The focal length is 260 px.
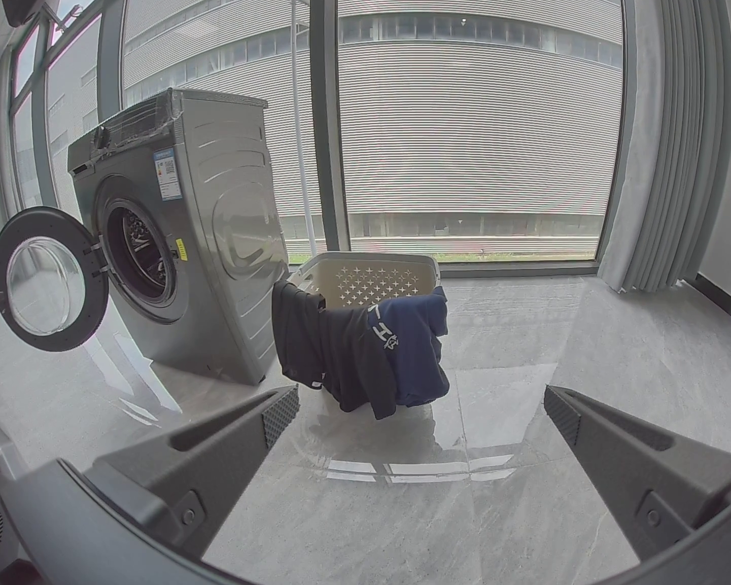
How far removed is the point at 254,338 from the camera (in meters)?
0.809

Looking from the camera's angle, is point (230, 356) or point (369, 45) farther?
point (369, 45)

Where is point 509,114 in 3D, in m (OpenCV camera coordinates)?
(0.625, -0.792, 0.898)

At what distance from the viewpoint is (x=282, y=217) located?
4.388 feet

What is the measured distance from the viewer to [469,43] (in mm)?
761

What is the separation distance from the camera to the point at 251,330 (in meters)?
0.793

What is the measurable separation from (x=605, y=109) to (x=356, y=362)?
1566 mm

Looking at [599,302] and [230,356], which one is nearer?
[230,356]

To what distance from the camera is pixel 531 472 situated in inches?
19.20

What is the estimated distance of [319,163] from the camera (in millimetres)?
1023

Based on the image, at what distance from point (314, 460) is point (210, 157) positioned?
773mm

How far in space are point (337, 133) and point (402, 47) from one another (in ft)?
1.573

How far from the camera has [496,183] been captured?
1082 mm

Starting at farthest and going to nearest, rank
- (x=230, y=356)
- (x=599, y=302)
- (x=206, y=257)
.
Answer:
(x=599, y=302)
(x=230, y=356)
(x=206, y=257)

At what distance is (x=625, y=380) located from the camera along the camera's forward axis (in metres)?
0.593

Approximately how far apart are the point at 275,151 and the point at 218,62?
0.571 meters

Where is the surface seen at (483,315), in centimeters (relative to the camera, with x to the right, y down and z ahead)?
(47.5, 10.3, 101.3)

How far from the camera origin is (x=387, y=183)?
3.869 feet

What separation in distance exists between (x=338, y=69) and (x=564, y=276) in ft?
5.053

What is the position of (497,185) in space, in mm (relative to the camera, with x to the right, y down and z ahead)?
(621, -504, 1087)

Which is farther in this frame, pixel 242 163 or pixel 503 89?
pixel 503 89

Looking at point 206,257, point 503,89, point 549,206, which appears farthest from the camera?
point 549,206

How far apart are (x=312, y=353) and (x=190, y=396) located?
54.1 centimetres
